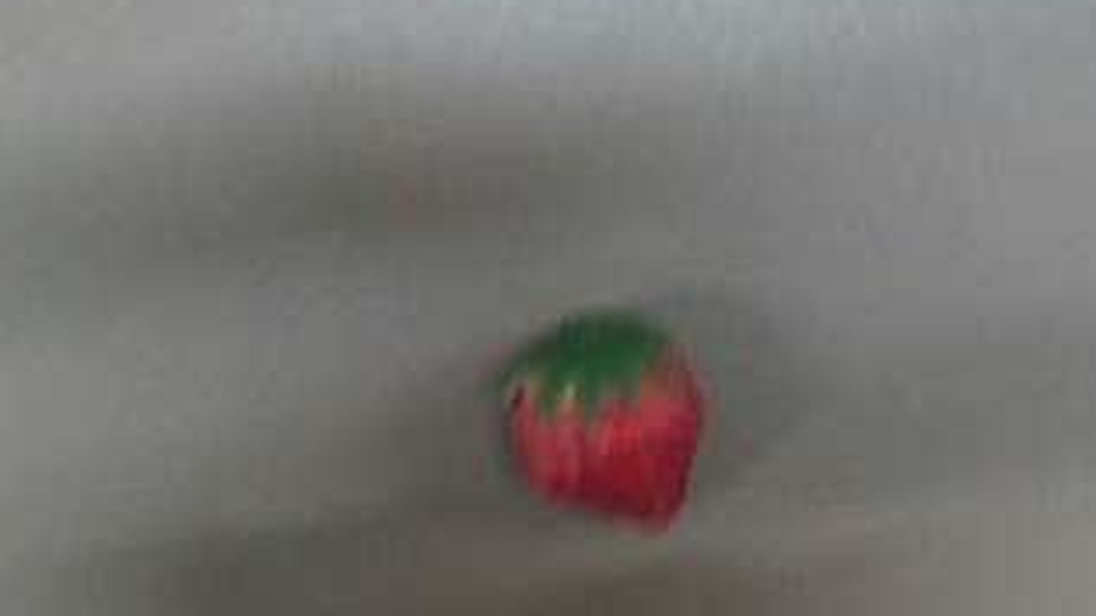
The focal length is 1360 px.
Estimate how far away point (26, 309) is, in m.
0.235
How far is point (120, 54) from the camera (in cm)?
23.0
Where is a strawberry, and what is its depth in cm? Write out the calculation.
Position in the image: (607, 400)
Edges: (508, 388), (698, 435)
Apparent span = √((698 - 508)² + (435 - 388)²) = 196 px
Physical span ≈ 3.4 cm
Distance from the camera = focal length · physical span / apparent span = 1360 · 3.4 / 196 = 23.6 cm
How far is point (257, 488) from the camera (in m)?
0.243
